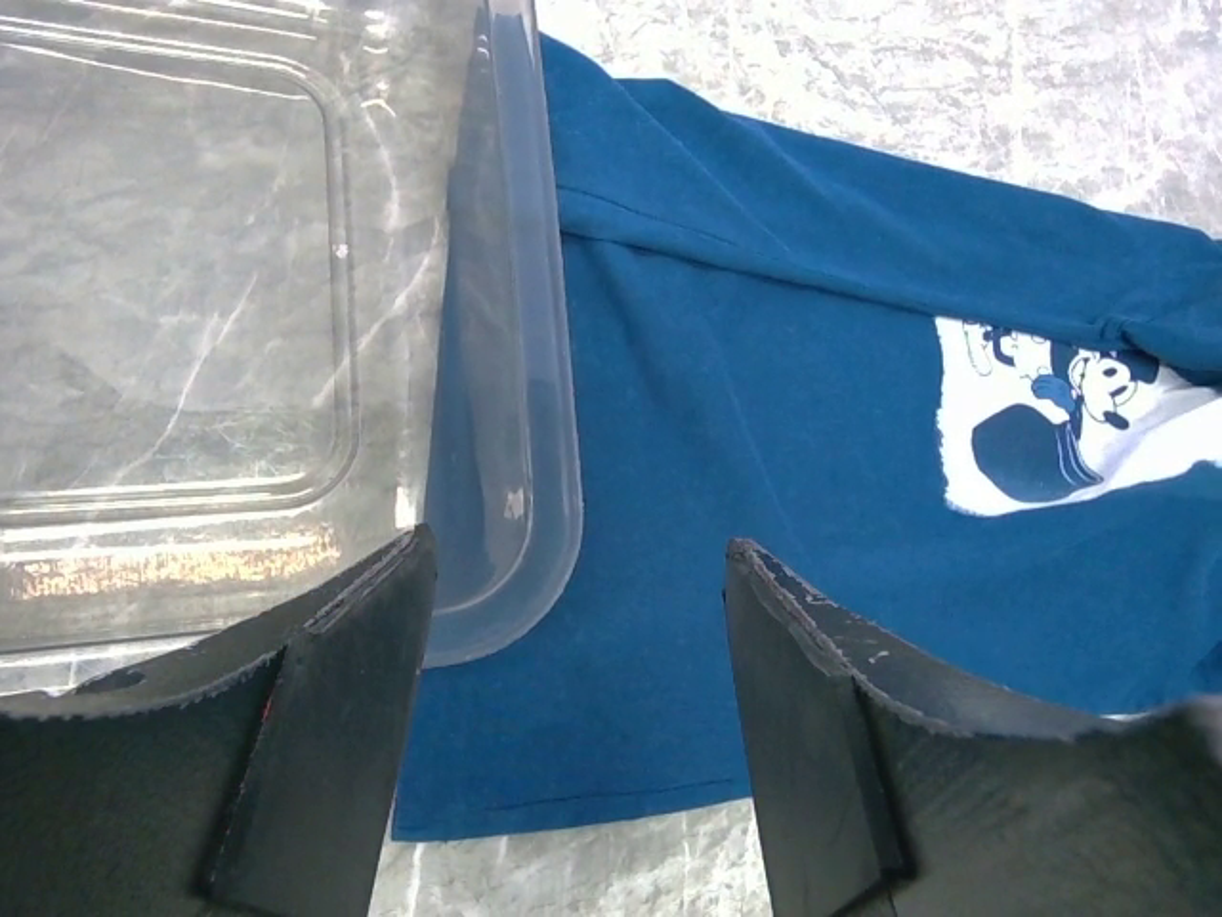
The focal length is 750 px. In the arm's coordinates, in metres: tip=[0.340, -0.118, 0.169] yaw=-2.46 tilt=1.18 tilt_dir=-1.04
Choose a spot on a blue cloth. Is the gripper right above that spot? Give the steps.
Blue cloth: pixel (778, 396)
Where the gripper would land: (508, 586)
Offset right in the picture ≈ 0.141 m
Offset up in the picture ≈ 0.104 m
Picture right, in the arm's axes = (cos(yaw), sin(yaw)) = (cos(-2.46), sin(-2.46)) = (-0.777, -0.630)
Picture up, in the arm's axes = (-sin(yaw), cos(yaw)) = (0.630, -0.777)
Move = offset right * picture right + offset up * picture up = 0.141 * (-0.777, -0.630) + 0.104 * (0.630, -0.777) = (-0.044, -0.170) m
Goal = tip + move = (0.340, -0.118) + (-0.044, -0.170) = (0.296, -0.288) m
Length of the move = sqrt((-0.044)^2 + (-0.170)^2) = 0.176 m
Lined up (within 0.02 m)? 0.176 >= 0.02, so no
